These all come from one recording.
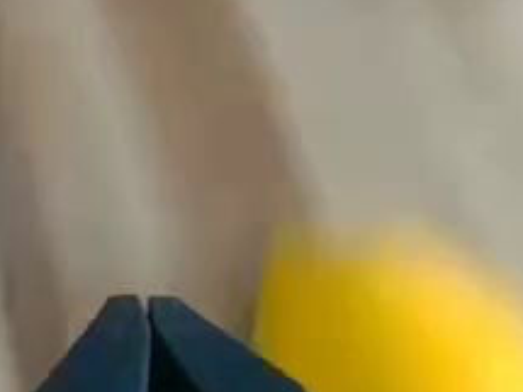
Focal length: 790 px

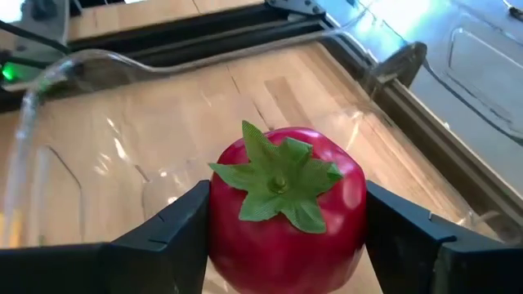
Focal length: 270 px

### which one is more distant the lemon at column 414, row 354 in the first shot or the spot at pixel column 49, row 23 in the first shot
spot at pixel column 49, row 23 in the first shot

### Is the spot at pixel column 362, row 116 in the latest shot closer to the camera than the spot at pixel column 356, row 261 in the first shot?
No

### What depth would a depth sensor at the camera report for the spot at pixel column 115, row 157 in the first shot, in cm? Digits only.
20.3

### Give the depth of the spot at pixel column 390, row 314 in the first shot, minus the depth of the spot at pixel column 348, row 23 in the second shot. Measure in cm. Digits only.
-14.8

